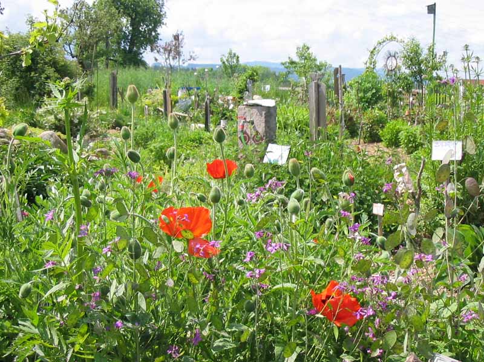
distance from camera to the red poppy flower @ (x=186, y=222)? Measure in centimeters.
210.0

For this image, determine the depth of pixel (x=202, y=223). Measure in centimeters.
212.4

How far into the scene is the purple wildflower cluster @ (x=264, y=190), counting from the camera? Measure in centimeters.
252.3

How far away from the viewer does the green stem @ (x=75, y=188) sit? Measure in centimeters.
208.7

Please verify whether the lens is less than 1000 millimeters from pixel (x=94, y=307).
no

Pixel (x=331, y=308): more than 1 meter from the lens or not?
yes

